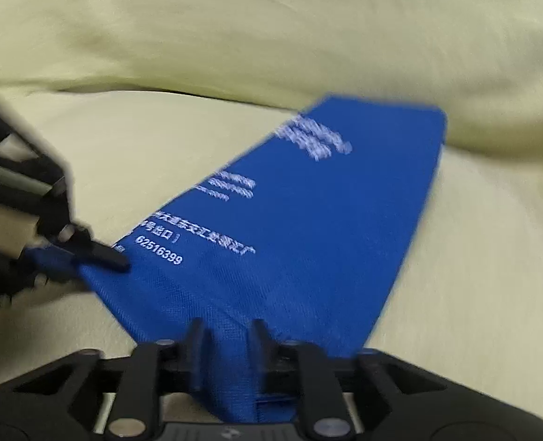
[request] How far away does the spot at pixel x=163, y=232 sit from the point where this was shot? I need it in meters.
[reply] About 0.199 m.
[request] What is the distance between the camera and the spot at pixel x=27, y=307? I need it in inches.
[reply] 6.8 in from the camera.
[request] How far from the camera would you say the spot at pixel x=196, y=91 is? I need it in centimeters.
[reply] That's 56.6 cm.
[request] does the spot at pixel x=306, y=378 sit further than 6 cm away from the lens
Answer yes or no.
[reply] Yes
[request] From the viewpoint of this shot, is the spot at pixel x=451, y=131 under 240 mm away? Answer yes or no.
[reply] No
